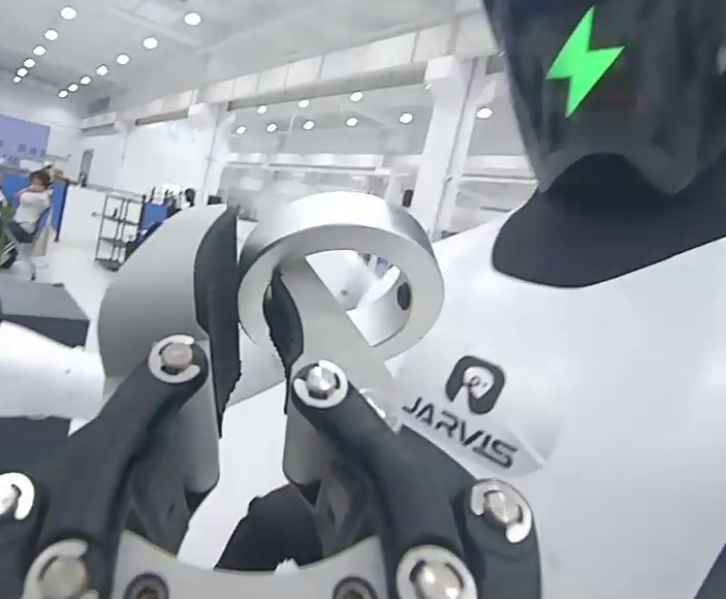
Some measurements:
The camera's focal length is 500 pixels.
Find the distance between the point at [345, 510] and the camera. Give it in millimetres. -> 86 millimetres
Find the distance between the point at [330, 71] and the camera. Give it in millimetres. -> 7332 millimetres
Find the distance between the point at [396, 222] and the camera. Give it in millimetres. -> 126 millimetres
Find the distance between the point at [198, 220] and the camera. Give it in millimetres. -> 113 millimetres
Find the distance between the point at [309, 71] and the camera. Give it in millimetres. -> 7444 millimetres
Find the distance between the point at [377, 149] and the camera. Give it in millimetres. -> 7764 millimetres
